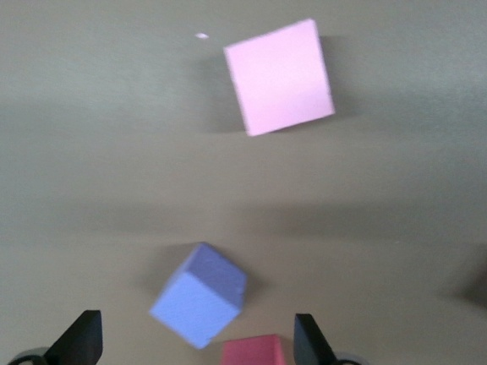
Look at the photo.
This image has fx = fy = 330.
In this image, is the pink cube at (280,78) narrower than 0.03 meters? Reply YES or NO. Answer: NO
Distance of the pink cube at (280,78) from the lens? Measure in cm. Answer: Approx. 21.9 centimeters
